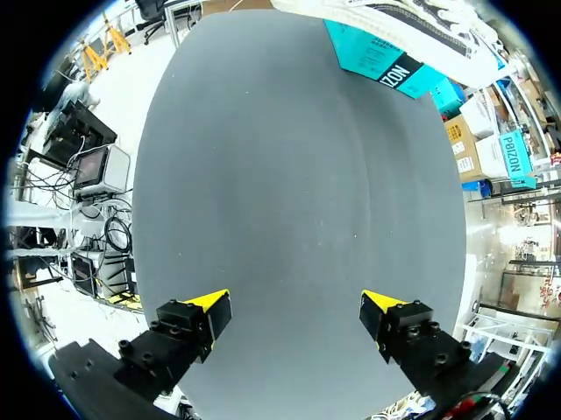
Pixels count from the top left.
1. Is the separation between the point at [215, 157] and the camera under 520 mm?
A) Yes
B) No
A
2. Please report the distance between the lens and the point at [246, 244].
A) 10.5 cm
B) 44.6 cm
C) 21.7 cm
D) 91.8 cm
C
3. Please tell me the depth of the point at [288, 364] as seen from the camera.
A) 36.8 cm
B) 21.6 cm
B
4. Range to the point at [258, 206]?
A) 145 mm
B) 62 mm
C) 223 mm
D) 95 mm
C
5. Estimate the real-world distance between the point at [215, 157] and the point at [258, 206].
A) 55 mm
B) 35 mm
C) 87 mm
C
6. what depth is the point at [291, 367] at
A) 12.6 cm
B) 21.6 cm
B
